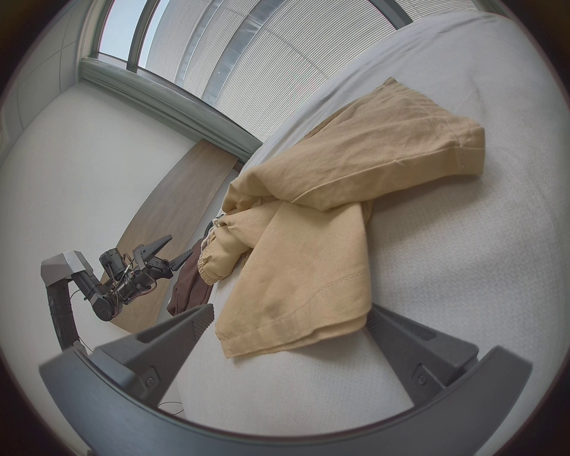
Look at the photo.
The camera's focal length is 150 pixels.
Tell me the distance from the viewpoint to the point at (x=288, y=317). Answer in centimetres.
10.5
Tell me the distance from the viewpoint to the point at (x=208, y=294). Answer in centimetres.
34.6
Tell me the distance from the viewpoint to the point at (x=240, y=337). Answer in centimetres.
13.5
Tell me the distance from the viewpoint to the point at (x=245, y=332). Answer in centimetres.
13.3
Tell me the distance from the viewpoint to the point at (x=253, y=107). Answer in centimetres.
99.8
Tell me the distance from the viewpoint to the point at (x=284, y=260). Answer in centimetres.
12.7
